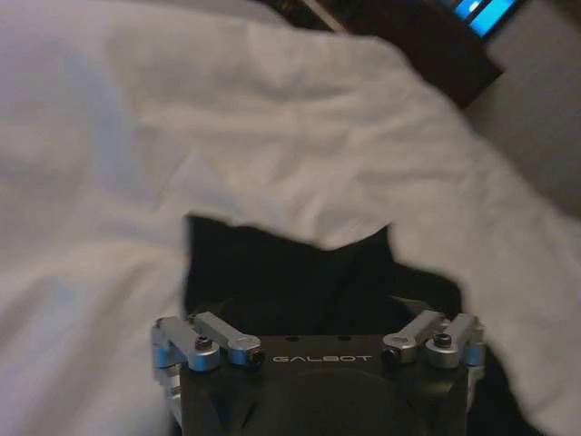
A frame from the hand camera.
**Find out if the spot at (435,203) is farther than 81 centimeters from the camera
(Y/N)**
N.

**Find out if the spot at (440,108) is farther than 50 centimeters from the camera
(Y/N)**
Y.

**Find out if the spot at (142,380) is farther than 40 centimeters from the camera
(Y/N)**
N.

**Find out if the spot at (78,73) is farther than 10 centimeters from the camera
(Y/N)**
Y.

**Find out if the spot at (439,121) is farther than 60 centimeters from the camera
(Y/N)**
Y.

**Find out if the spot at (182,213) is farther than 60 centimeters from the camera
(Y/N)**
N.

